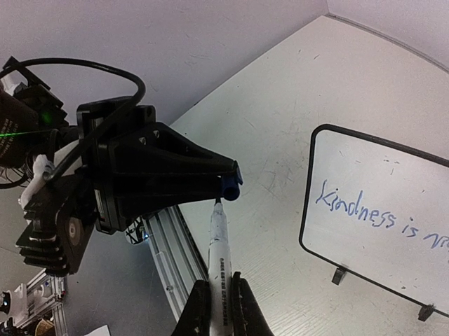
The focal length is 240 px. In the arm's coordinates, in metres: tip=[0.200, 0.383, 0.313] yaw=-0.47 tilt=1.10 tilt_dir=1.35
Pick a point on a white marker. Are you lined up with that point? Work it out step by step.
White marker: at (220, 272)
Going straight down, the gripper lands at: (224, 290)
Error right in the image ≈ 0.002 m
Error up in the image ≈ 0.007 m
Image right, in the arm's axes = (cos(yaw), sin(yaw)) = (cos(-0.47), sin(-0.47)) = (0.892, -0.453)
Image up, in the arm's axes = (-sin(yaw), cos(yaw)) = (0.453, 0.892)
Move = error right * image right + error up * image up = 0.002 * (0.892, -0.453) + 0.007 * (0.453, 0.892) = (0.005, 0.005) m
Goal = tip + move = (0.200, 0.383) + (0.005, 0.005) = (0.205, 0.388) m
Distance to move = sqrt(0.005^2 + 0.005^2) = 0.007 m
Lined up (within 0.02 m)? 0.007 < 0.02, so yes
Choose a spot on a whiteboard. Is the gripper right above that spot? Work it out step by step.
Whiteboard: at (376, 213)
Going straight down, the gripper lands at: (224, 290)
Error right in the image ≈ 0.106 m
Error up in the image ≈ 0.075 m
Image right, in the arm's axes = (cos(yaw), sin(yaw)) = (cos(-0.47), sin(-0.47)) = (0.892, -0.453)
Image up, in the arm's axes = (-sin(yaw), cos(yaw)) = (0.453, 0.892)
Move = error right * image right + error up * image up = 0.106 * (0.892, -0.453) + 0.075 * (0.453, 0.892) = (0.129, 0.019) m
Goal = tip + move = (0.200, 0.383) + (0.129, 0.019) = (0.329, 0.402) m
Distance to move = sqrt(0.129^2 + 0.019^2) = 0.130 m
Lined up (within 0.02 m)? 0.130 >= 0.02, so no
